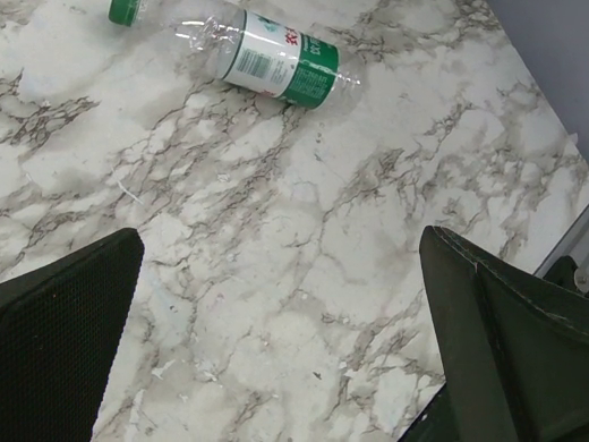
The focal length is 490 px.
> In standard image coordinates, is the x value of the green cap at [124, 6] greater than half the image width?
no
> When the bottle at [264, 57] is pulled away from the green cap at [124, 6], which side of the bottle at [264, 57] goes first, left or right?
right
